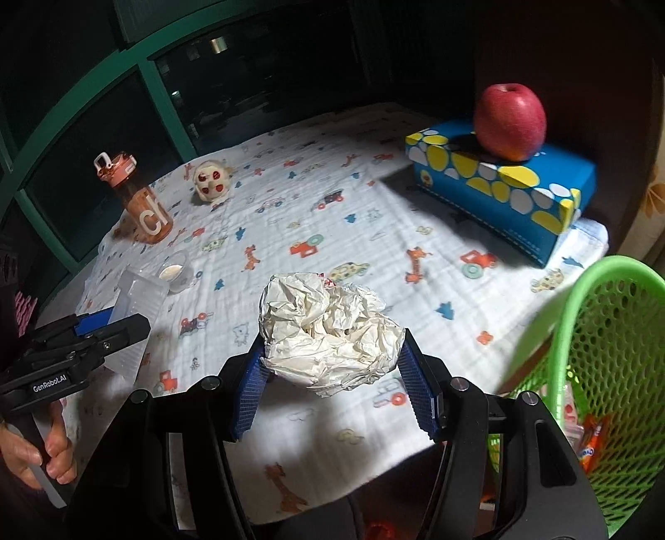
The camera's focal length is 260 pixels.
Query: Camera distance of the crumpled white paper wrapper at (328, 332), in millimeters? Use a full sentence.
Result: The depth of the crumpled white paper wrapper at (328, 332) is 94 mm.
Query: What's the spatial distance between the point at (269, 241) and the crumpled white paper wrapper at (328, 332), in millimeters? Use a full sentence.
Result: The direct distance between the point at (269, 241) and the crumpled white paper wrapper at (328, 332) works out to 278 mm.
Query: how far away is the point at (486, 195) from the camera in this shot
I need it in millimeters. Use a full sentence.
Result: The distance from the camera to the point at (486, 195) is 229 mm.
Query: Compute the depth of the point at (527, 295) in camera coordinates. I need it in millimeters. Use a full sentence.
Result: From where the picture was taken, the point at (527, 295) is about 193 mm away.
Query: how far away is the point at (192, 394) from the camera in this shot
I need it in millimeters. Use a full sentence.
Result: The distance from the camera to the point at (192, 394) comes out to 66 mm.
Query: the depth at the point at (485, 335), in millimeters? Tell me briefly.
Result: The point at (485, 335) is at a depth of 186 mm.
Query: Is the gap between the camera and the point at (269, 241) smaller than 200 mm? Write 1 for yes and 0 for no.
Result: 0
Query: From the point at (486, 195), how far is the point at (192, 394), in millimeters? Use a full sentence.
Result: Taking depth into account, the point at (486, 195) and the point at (192, 394) are 288 mm apart.
